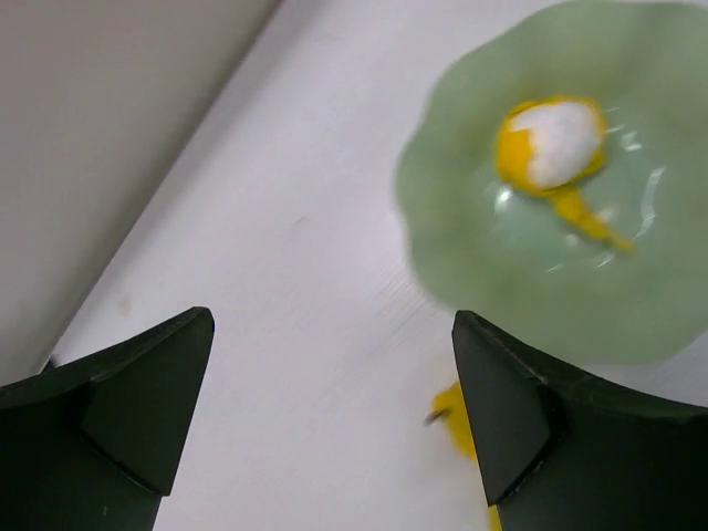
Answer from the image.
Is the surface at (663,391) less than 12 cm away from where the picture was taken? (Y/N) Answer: N
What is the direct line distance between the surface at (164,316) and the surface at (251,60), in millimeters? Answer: 283 mm
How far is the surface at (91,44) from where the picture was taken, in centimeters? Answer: 36.0 cm
